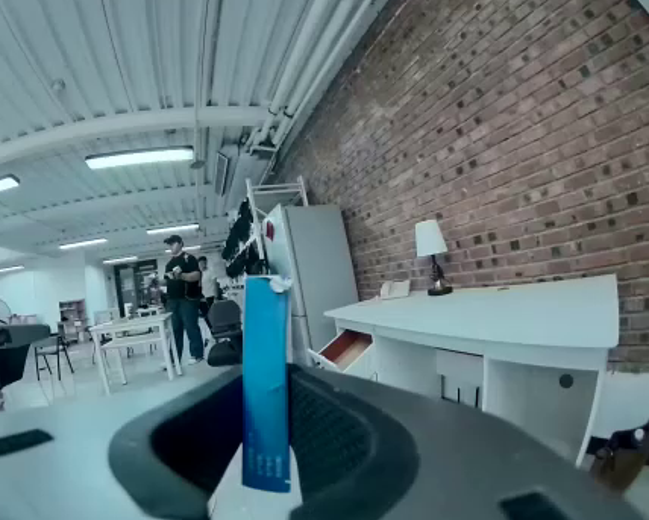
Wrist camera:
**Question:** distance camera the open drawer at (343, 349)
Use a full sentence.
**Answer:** The open drawer at (343, 349) sits 1.28m from the camera.

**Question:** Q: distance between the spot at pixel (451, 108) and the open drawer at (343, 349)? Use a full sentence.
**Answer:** The spot at pixel (451, 108) and the open drawer at (343, 349) sit about 1.40m from each other.

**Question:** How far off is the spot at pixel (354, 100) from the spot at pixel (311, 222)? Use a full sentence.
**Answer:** A string stretched from the spot at pixel (311, 222) to the spot at pixel (354, 100) would measure 1.00m.

